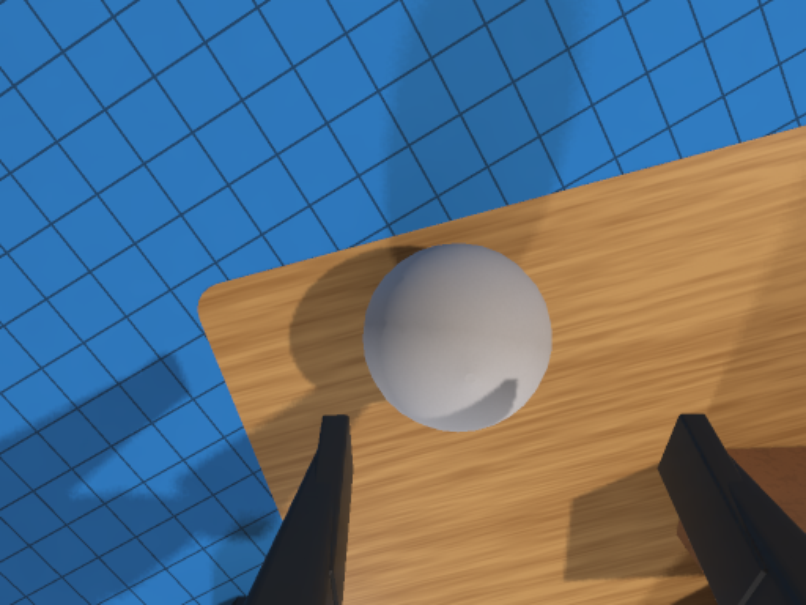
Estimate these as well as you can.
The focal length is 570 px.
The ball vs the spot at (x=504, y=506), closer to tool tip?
the ball
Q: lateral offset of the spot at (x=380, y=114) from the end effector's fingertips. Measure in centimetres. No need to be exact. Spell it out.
three centimetres left
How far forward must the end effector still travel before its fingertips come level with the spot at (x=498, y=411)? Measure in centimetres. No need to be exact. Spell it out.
three centimetres
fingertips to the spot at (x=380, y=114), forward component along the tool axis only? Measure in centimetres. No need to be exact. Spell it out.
ten centimetres
